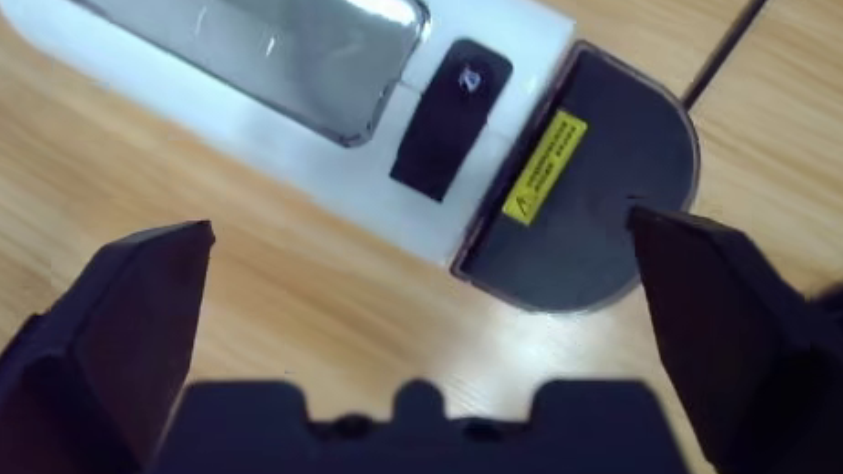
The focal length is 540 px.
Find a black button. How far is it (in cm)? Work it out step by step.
Position in the image: (447, 126)
Endpoints: (414, 188), (485, 48)
Apparent span = √((485 - 414)² + (188 - 48)²) = 157 px
Actual span ≈ 4.7 cm
Distance from the camera = focal length · actual span / apparent span = 540 · 4.7 / 157 = 16.2 cm
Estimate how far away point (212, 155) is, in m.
0.404
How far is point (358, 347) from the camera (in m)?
0.407
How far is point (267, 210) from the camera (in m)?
0.404
